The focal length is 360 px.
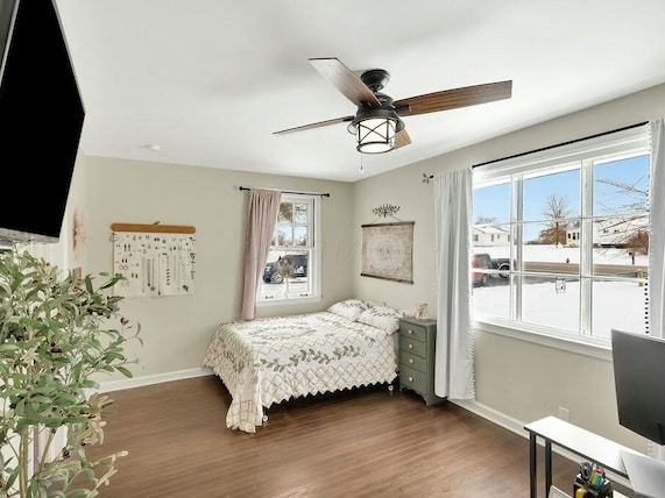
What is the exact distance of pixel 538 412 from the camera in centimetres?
291

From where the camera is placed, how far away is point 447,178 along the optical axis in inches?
141

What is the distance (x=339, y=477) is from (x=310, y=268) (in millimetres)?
2970

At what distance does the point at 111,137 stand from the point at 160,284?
64.8 inches

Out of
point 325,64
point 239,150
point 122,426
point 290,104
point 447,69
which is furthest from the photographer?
point 239,150

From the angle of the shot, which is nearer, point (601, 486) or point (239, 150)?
point (601, 486)

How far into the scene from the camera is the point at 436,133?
313 centimetres

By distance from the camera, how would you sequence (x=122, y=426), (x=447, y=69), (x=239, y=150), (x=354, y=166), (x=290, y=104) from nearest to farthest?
1. (x=447, y=69)
2. (x=290, y=104)
3. (x=122, y=426)
4. (x=239, y=150)
5. (x=354, y=166)

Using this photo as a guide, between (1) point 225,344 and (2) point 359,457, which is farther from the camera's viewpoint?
(1) point 225,344

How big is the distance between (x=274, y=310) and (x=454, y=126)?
10.00 ft

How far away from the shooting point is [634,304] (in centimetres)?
250

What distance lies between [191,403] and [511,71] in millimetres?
3735

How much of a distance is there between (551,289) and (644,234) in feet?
2.37

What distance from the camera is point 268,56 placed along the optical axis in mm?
1860

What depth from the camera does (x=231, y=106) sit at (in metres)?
2.49

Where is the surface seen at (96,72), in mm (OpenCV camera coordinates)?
(-1347, -1004, 2000)

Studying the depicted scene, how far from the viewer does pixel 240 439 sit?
2.85m

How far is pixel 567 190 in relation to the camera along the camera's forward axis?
2.87 meters

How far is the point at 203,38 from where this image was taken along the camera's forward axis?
67.3 inches

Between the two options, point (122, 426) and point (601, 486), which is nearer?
point (601, 486)

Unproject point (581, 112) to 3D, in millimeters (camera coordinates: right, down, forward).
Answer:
(1785, -984, 2685)

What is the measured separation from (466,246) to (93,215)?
381 cm

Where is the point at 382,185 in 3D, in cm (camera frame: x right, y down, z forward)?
(64, -82, 470)
